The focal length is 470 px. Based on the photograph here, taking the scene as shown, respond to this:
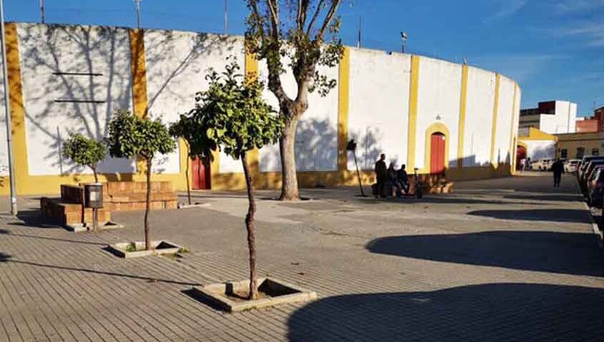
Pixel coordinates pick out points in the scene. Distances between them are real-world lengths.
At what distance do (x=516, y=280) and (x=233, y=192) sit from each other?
1651 cm

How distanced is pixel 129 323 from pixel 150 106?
18.0 meters

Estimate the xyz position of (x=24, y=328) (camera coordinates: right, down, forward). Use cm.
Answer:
(-294, 167, 496)

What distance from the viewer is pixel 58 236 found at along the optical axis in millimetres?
10441

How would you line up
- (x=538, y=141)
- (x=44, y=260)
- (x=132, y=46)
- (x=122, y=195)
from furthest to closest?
(x=538, y=141)
(x=132, y=46)
(x=122, y=195)
(x=44, y=260)

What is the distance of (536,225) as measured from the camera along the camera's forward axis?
12.6 m

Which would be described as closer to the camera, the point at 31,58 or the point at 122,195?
the point at 122,195

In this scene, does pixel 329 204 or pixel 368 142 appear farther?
pixel 368 142

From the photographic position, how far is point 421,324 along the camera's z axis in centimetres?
513

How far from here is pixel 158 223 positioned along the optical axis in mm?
12564

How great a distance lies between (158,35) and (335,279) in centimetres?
1818

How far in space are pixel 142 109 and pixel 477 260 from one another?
17.3 metres

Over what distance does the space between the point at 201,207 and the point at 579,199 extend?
15812 mm

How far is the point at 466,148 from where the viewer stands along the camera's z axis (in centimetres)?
3278

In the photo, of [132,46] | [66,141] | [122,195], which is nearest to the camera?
[122,195]

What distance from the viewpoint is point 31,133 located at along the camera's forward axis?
19750mm

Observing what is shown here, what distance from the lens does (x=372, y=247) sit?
951 centimetres

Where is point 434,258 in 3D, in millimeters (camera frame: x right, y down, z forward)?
(2368, 1575, 8510)

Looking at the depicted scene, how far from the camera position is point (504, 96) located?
36.7 metres

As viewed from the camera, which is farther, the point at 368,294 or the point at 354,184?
the point at 354,184

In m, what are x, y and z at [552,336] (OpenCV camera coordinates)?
(2.54, 1.69, 4.82)

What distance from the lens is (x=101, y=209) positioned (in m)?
11.9

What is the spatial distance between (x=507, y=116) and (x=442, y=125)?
1004cm
